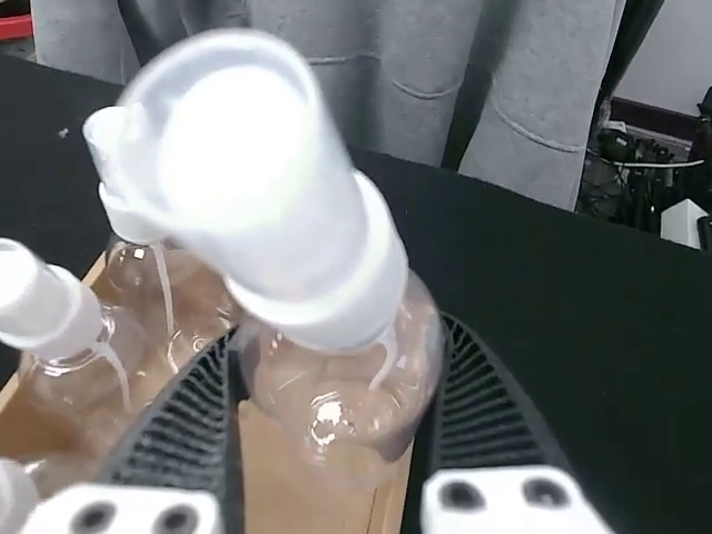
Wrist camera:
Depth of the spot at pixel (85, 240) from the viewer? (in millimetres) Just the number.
301
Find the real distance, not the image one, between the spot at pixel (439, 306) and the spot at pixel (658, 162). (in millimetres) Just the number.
1224
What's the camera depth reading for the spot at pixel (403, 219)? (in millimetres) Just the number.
316
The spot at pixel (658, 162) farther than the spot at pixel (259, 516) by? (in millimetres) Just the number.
1029
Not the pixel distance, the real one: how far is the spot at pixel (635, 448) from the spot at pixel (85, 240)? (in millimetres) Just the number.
313
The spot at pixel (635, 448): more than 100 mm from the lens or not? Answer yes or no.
Yes.
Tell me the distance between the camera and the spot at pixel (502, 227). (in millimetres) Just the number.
315
